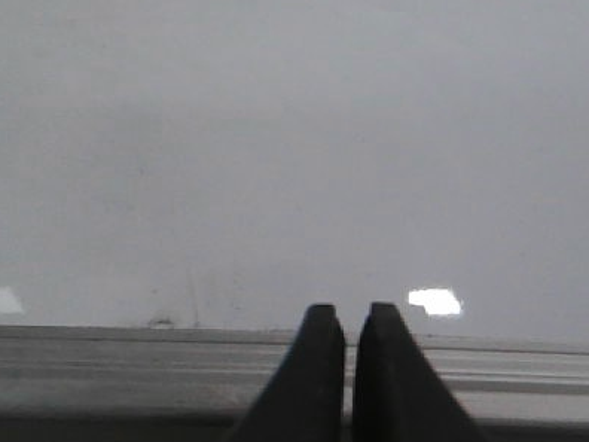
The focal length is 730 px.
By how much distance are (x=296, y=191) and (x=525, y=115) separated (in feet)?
0.196

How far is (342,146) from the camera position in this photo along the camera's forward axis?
0.181 meters

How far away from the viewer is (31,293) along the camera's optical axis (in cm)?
19.0

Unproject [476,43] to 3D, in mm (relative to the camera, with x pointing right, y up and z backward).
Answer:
(45, 44, -177)

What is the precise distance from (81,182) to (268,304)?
0.056 meters

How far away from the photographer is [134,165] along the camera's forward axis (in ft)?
0.613

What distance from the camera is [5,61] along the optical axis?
19.0 centimetres

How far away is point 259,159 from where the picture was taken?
0.183 meters

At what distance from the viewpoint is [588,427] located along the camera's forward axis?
0.162 m

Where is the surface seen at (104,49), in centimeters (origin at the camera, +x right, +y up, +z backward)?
(-4.8, 4.3, -18.8)

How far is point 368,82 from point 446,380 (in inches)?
2.89

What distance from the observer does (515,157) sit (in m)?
0.176

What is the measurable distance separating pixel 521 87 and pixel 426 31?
27 mm

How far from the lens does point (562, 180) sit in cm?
17.4

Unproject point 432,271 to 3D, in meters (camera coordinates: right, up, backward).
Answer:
(0.033, -0.012, -0.178)

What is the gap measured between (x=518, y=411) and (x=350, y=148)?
0.072 meters

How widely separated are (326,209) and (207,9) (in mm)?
59

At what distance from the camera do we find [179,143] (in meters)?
0.186
